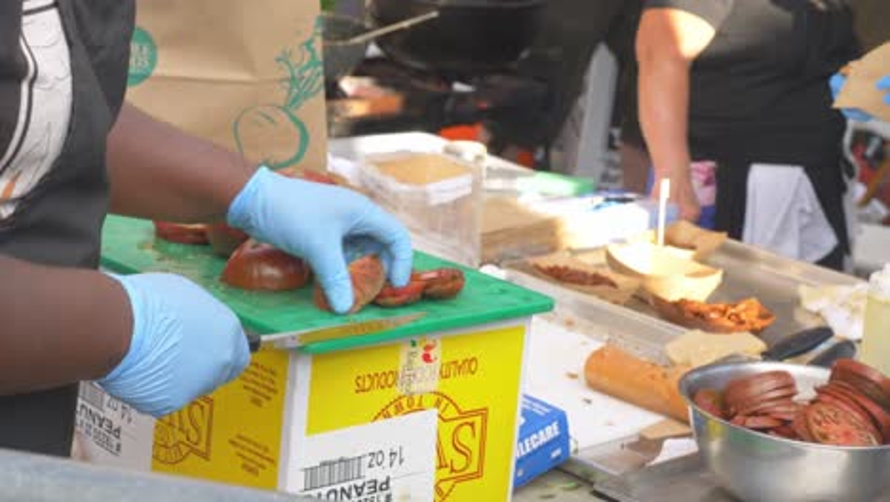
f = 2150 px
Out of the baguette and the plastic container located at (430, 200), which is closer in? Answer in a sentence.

I'd say the baguette.

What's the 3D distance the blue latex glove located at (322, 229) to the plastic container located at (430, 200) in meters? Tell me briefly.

About 0.81 m.

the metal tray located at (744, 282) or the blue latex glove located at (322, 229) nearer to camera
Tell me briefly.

Should be the blue latex glove.

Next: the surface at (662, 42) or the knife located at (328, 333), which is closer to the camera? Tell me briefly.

Looks like the knife located at (328, 333).

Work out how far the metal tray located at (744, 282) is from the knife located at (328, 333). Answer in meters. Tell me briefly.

Approximately 1.12 m.

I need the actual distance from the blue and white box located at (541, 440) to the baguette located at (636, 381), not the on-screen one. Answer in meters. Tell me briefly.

Approximately 0.24 m.

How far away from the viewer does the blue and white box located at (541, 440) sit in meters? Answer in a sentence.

It's 2.32 m away.

